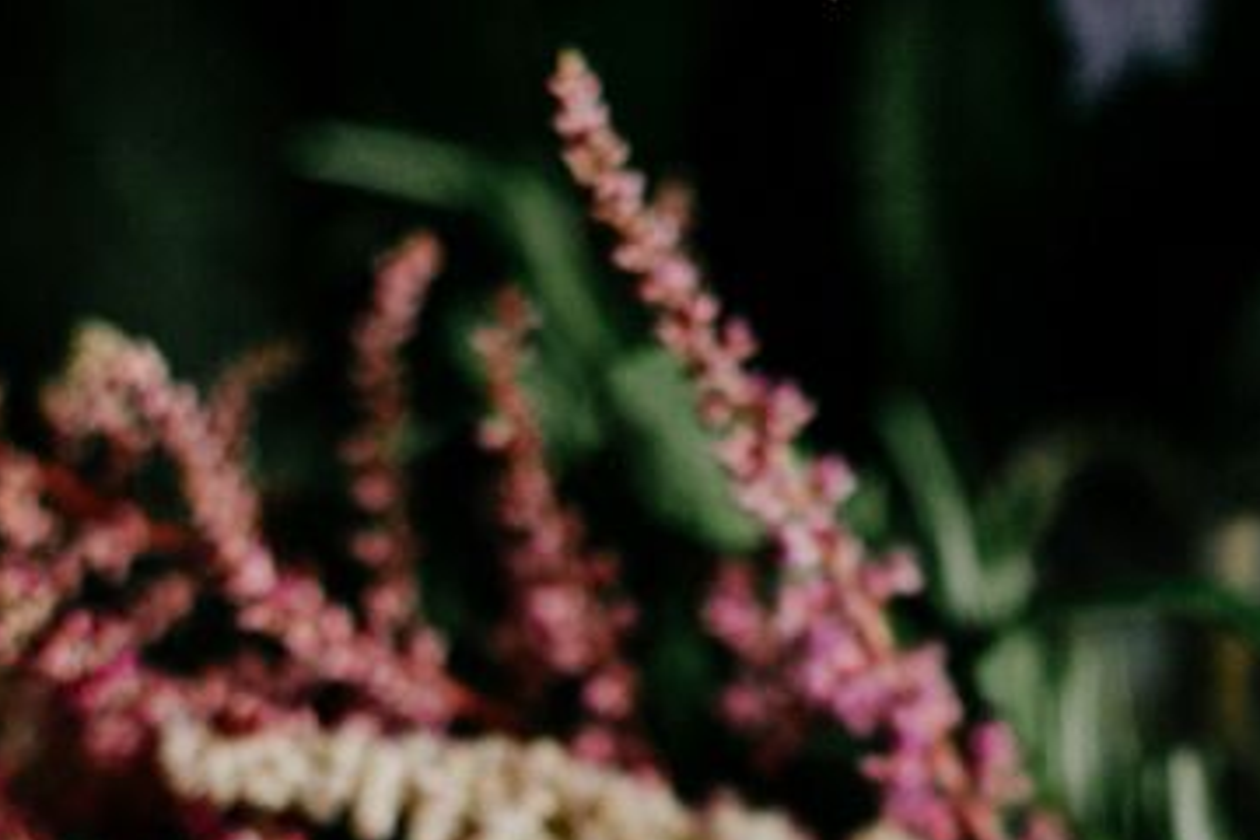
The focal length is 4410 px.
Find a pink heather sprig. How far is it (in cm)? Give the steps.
Position in the image: (785, 502)
Endpoints: (561, 61), (960, 838)
Apparent span = √((960 − 561)² + (838 − 61)²) = 873 px
Physical span ≈ 7.3 cm
Depth = focal length × physical span / apparent span = 4410 × 7.3 / 873 = 36.9 cm
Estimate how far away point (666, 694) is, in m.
0.42
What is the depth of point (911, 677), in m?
0.38
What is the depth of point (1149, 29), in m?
0.47
